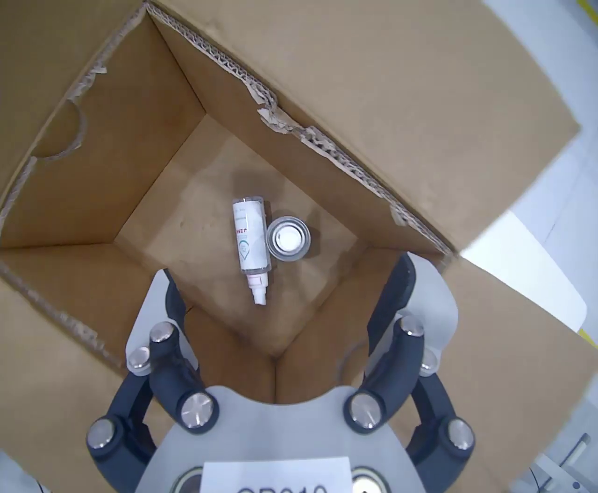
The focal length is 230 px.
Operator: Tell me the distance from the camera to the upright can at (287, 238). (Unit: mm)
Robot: 211 mm
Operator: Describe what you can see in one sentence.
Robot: My open gripper is above an open cardboard box that has a clear bottle with a white label and a round container lying at the bottom.
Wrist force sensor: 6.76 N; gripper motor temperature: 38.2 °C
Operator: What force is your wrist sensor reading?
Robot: 6.76 N
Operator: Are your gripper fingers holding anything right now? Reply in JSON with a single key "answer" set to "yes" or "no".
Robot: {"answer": "no"}
